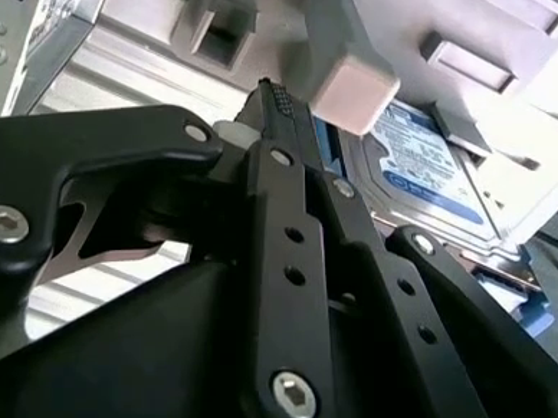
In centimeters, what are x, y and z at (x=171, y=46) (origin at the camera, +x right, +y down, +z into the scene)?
(-6.8, -10.3, 34.9)

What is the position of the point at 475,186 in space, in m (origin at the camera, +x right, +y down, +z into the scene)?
(0.106, -0.013, 0.319)

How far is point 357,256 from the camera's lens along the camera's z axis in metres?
0.11

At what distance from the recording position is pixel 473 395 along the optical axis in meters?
0.08

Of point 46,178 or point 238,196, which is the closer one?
point 46,178

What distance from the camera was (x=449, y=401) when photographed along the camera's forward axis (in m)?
0.08

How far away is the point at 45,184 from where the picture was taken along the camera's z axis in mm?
83

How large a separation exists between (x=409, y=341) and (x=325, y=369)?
0.059 feet

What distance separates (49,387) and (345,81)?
17.4cm

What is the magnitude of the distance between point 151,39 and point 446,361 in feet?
1.02

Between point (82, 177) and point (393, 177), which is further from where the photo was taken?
point (393, 177)

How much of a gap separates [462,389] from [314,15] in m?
0.26

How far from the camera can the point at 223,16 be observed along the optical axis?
0.32 m

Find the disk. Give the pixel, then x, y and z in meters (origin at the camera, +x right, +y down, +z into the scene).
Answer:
(423, 158), at (0.077, -0.027, 0.311)

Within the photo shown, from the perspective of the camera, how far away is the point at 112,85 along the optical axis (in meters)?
0.37

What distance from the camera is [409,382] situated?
0.267 ft

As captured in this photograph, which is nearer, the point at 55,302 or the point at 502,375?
the point at 502,375

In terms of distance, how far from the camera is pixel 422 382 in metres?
0.08
